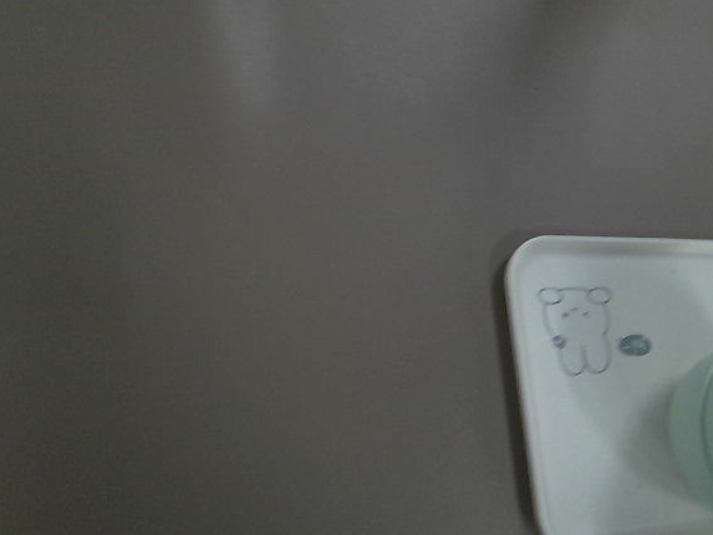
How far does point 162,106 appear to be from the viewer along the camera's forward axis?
1.202 ft

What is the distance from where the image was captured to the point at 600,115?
1.491 feet

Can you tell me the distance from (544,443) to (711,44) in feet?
1.263

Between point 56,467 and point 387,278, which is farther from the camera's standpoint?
point 387,278

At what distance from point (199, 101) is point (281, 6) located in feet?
0.305

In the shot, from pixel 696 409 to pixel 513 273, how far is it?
0.479ft

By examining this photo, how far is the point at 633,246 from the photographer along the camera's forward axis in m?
0.433

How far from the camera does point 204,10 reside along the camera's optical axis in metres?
0.388

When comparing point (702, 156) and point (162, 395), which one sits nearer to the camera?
point (162, 395)

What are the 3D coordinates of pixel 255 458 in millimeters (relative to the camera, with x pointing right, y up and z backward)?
(-59, -111, -336)

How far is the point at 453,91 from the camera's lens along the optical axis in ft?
1.391

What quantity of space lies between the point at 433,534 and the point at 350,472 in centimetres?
6.6

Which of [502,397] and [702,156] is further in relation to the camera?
[702,156]

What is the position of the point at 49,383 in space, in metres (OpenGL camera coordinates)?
(-0.167, -0.063, -0.317)

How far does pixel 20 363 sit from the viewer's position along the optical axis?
0.316m

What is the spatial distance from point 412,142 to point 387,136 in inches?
0.72

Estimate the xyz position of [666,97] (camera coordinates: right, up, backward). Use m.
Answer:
(0.257, 0.141, -0.476)

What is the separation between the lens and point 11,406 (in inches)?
12.23

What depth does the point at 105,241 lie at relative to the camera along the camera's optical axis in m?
0.341

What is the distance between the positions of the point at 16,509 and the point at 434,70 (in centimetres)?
37.7

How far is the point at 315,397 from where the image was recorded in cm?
35.2

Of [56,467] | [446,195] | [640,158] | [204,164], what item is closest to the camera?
[56,467]

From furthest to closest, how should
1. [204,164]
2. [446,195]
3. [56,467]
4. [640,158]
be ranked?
[640,158] → [446,195] → [204,164] → [56,467]
